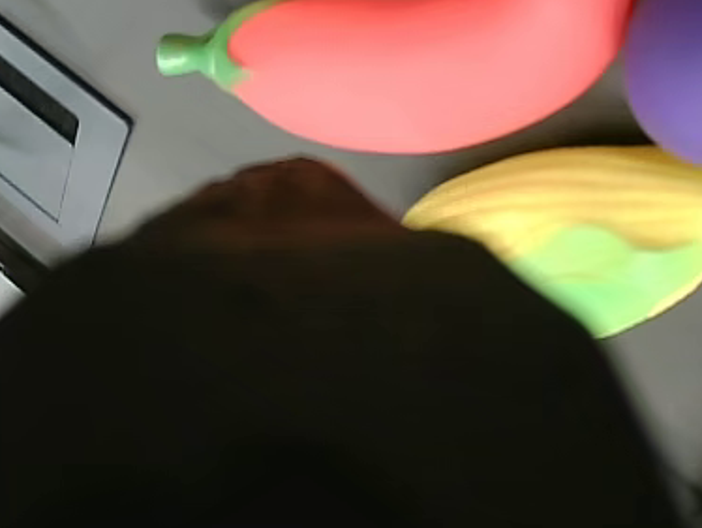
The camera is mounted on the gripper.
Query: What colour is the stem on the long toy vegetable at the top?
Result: The stem is green.
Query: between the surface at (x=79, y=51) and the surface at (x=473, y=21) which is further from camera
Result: the surface at (x=79, y=51)
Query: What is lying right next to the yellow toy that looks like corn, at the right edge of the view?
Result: A rounded purple object
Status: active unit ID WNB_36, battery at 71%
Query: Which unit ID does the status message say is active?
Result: WNB_36
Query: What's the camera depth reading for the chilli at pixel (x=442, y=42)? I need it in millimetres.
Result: approx. 170 mm
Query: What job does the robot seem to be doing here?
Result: Probably handling or sorting toy vegetables
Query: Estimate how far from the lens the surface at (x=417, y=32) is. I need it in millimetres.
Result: approx. 173 mm
